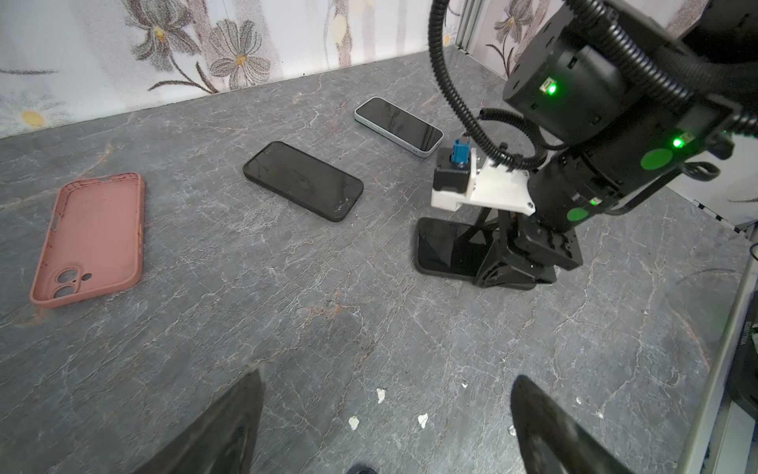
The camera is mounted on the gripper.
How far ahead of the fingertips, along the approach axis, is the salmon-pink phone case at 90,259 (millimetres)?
For the fingertips to be even with the salmon-pink phone case at 90,259, the arm must advance 166 mm.
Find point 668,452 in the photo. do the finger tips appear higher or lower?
In the photo, the finger tips appear higher than point 668,452.
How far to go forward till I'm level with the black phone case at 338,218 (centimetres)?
The forward distance from the fingertips along the gripper's axis to the black phone case at 338,218 is 24.0 cm.
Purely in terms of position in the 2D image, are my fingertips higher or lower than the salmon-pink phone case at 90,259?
In the 2D image, the fingertips appear lower than the salmon-pink phone case at 90,259.
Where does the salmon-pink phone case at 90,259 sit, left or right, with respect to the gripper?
With the gripper as reference, the salmon-pink phone case at 90,259 sits to the left.
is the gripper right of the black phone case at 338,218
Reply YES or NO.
YES
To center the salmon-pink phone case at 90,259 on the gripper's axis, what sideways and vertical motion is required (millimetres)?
To center the salmon-pink phone case at 90,259 on the tool axis, the gripper moves 292 mm to the left and 51 mm down.
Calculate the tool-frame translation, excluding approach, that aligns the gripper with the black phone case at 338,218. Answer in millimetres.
In the gripper's frame, pointing the fingers straight at the black phone case at 338,218 calls for a shift of 58 mm to the left and 43 mm down.
